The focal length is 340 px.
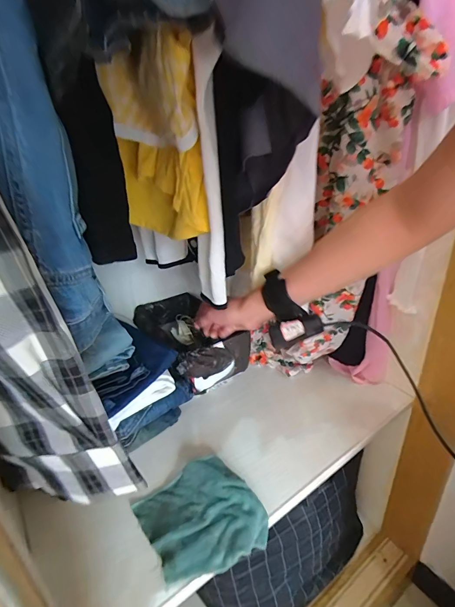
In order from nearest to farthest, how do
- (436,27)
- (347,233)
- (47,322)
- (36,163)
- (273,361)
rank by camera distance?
(47,322) → (36,163) → (347,233) → (436,27) → (273,361)

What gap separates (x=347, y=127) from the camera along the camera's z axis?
1.547ft

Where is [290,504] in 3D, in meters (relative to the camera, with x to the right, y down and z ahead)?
(0.093, 0.296, 0.505)

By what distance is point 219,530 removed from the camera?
1.476 ft

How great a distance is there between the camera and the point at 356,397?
67.2cm

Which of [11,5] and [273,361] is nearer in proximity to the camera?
[11,5]

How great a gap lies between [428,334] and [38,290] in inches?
24.62

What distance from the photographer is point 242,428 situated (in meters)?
0.636

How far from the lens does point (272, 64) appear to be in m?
0.253

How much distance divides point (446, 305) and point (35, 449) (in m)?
0.609

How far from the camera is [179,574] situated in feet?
1.365

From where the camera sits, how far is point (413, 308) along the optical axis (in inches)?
23.52

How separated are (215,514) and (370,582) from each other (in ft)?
1.793

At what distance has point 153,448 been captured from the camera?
59.1cm

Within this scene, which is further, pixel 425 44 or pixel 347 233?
pixel 425 44

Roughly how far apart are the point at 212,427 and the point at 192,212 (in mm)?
414

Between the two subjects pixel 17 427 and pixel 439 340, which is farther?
pixel 439 340

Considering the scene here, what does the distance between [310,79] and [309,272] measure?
0.663 ft

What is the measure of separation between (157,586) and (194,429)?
0.797ft

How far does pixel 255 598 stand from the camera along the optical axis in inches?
23.85

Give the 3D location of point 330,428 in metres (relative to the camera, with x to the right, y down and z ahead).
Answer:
(0.186, 0.225, 0.617)

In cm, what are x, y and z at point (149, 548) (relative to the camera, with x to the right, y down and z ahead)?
(-10.4, 32.6, 45.6)

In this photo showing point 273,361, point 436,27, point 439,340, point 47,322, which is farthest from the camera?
point 273,361
